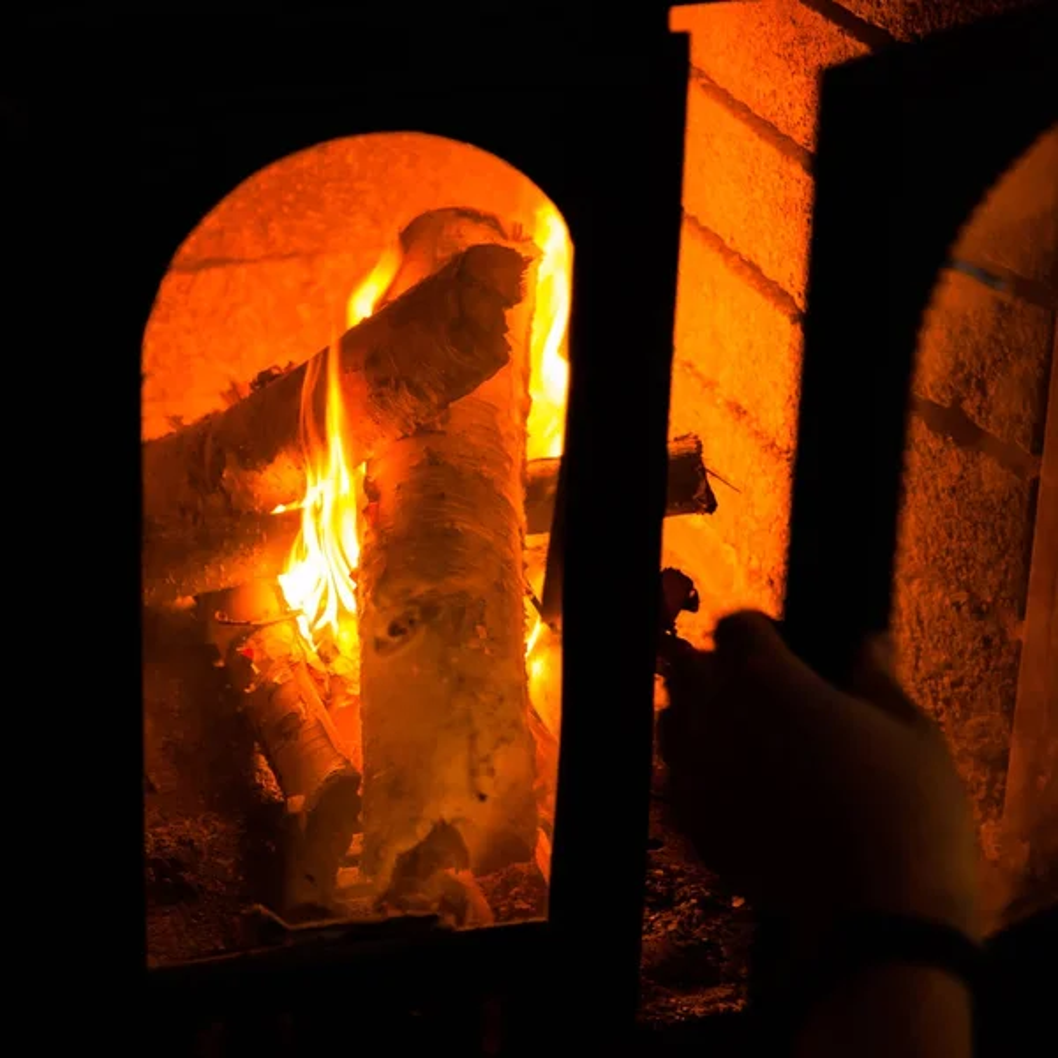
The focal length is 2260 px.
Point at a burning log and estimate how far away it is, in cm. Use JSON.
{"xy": [448, 623], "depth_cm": 98.2}
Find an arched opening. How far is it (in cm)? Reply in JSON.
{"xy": [355, 542], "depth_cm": 108.5}
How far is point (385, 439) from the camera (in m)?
1.031
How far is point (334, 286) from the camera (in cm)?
117.8
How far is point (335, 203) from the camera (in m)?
1.159
